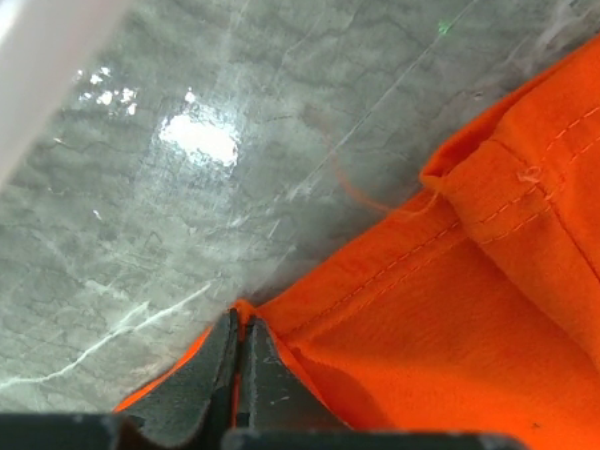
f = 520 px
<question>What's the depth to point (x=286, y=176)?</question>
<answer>~5.3 inches</answer>
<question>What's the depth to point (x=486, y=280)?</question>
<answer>~5.7 inches</answer>
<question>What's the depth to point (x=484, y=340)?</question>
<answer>~6.1 inches</answer>
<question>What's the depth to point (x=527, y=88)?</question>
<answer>~4.7 inches</answer>
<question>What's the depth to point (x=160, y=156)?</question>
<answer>~5.3 inches</answer>
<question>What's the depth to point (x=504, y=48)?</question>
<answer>~4.6 inches</answer>
